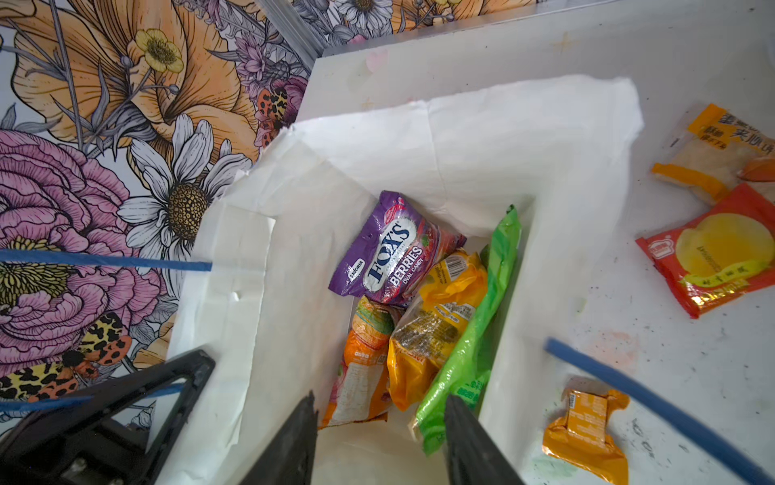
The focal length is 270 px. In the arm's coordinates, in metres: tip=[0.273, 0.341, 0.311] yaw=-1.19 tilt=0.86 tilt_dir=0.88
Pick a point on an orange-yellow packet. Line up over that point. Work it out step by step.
Orange-yellow packet: at (440, 314)
Going straight down, the gripper lands at: (463, 368)
Offset right in the image ≈ -0.027 m
Offset up in the image ≈ 0.043 m
Image right, in the arm's axes = (cos(yaw), sin(yaw)) = (cos(-1.19), sin(-1.19)) = (0.372, -0.928)
Image up, in the arm's axes = (-sin(yaw), cos(yaw)) = (0.928, 0.372)
Move = offset right × image right + offset up × image up = -0.027 × (0.372, -0.928) + 0.043 × (0.928, 0.372) = (0.030, 0.041) m
Target = tip + move = (0.273, 0.341) + (0.030, 0.041) = (0.303, 0.382) m
Length of the move = √(0.030² + 0.041²) = 0.051 m
Lined up to begin with (within 0.02 m)? 0.051 ≥ 0.02, so no
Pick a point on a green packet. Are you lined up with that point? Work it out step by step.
Green packet: at (464, 374)
Going straight down, the gripper lands at: (463, 368)
Offset right in the image ≈ -0.001 m
Offset up in the image ≈ -0.004 m
Image right, in the arm's axes = (cos(yaw), sin(yaw)) = (cos(-1.19), sin(-1.19)) = (0.372, -0.928)
Image up, in the arm's axes = (-sin(yaw), cos(yaw)) = (0.928, 0.372)
Move = offset right × image right + offset up × image up = -0.001 × (0.372, -0.928) + (-0.004) × (0.928, 0.372) = (-0.004, -0.001) m
Target = tip + move = (0.273, 0.341) + (-0.004, -0.001) = (0.269, 0.340) m
Length of the move = √((-0.004)² + (-0.001)²) = 0.004 m
Lined up (within 0.02 m)? 0.004 < 0.02, so yes
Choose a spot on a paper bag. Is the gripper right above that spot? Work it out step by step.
Paper bag: at (528, 144)
Going straight down, the gripper lands at: (463, 368)
Offset right in the image ≈ 0.060 m
Offset up in the image ≈ 0.116 m
Image right, in the arm's axes = (cos(yaw), sin(yaw)) = (cos(-1.19), sin(-1.19)) = (0.372, -0.928)
Image up, in the arm's axes = (-sin(yaw), cos(yaw)) = (0.928, 0.372)
Move = offset right × image right + offset up × image up = 0.060 × (0.372, -0.928) + 0.116 × (0.928, 0.372) = (0.130, -0.013) m
Target = tip + move = (0.273, 0.341) + (0.130, -0.013) = (0.403, 0.328) m
Length of the move = √(0.130² + (-0.013)²) = 0.131 m
Lined up (within 0.02 m)? 0.131 ≥ 0.02, so no
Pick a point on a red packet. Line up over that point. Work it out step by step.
Red packet: at (700, 248)
Going straight down, the gripper lands at: (463, 368)
Offset right in the image ≈ 0.203 m
Offset up in the image ≈ 0.100 m
Image right, in the arm's axes = (cos(yaw), sin(yaw)) = (cos(-1.19), sin(-1.19)) = (0.372, -0.928)
Image up, in the arm's axes = (-sin(yaw), cos(yaw)) = (0.928, 0.372)
Move = offset right × image right + offset up × image up = 0.203 × (0.372, -0.928) + 0.100 × (0.928, 0.372) = (0.168, -0.151) m
Target = tip + move = (0.273, 0.341) + (0.168, -0.151) = (0.441, 0.190) m
Length of the move = √(0.168² + (-0.151)²) = 0.226 m
Lined up to begin with (within 0.02 m)? 0.226 ≥ 0.02, so no
